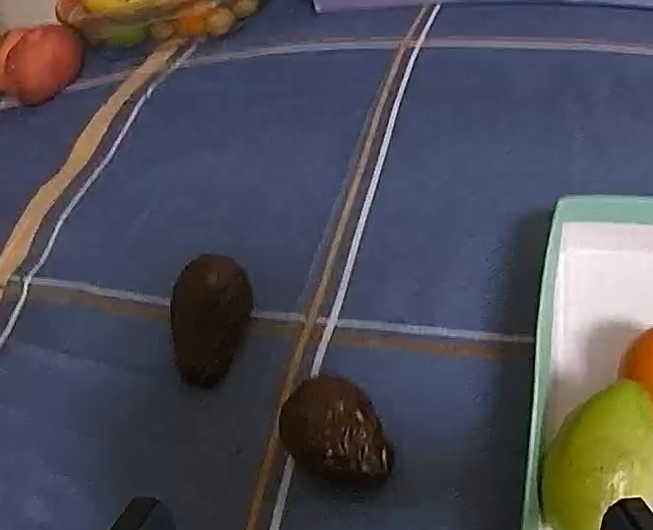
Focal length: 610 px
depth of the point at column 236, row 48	18 inches
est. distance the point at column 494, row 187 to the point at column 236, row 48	10 inches
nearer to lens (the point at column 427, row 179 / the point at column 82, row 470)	The point at column 82, row 470
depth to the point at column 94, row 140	17 inches
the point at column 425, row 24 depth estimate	16 inches
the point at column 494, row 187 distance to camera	11 inches
